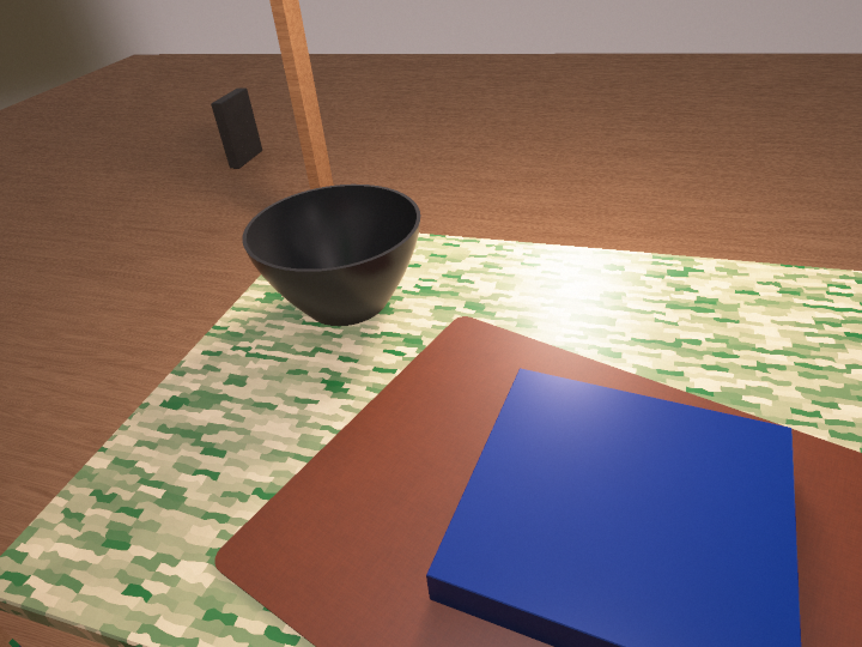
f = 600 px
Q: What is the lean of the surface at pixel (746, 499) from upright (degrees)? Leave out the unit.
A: 90
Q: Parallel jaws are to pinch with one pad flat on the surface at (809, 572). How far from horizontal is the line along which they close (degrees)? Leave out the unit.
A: 90
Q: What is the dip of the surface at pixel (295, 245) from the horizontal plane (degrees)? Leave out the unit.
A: 64
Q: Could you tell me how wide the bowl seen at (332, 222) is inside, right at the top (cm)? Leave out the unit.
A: 21.4
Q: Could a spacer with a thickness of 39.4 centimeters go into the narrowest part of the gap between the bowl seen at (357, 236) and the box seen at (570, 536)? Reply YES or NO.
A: NO
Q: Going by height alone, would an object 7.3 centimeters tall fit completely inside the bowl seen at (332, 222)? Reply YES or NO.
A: YES
